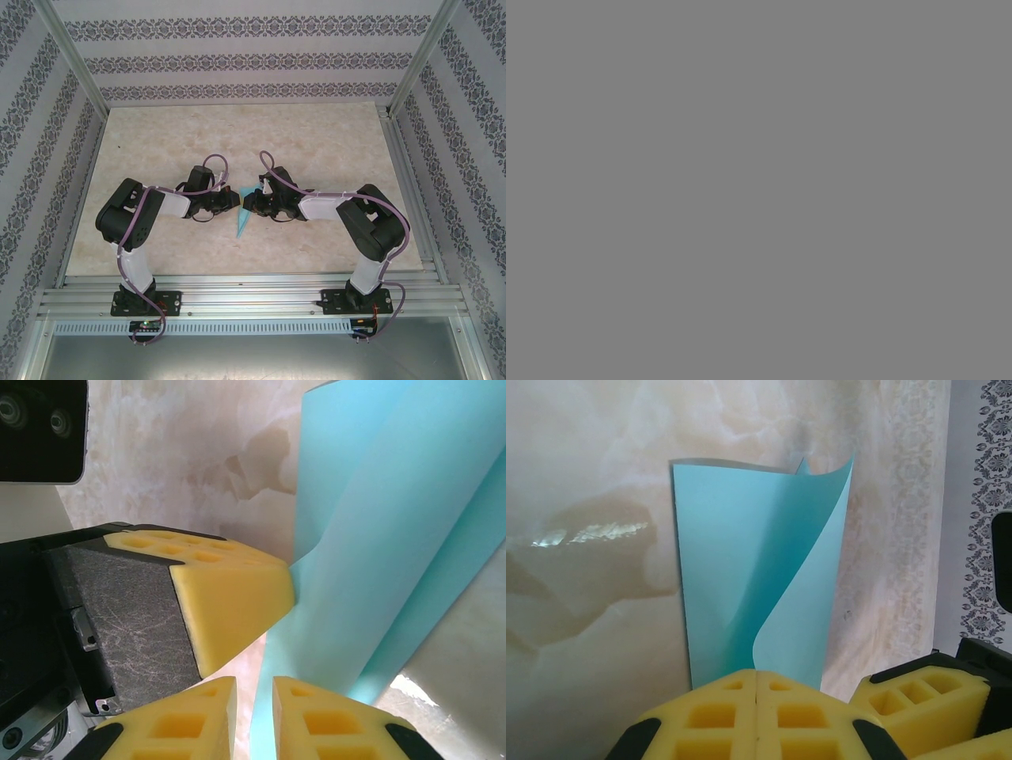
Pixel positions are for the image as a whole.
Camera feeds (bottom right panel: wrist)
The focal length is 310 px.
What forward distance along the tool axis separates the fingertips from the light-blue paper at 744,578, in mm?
23 mm.
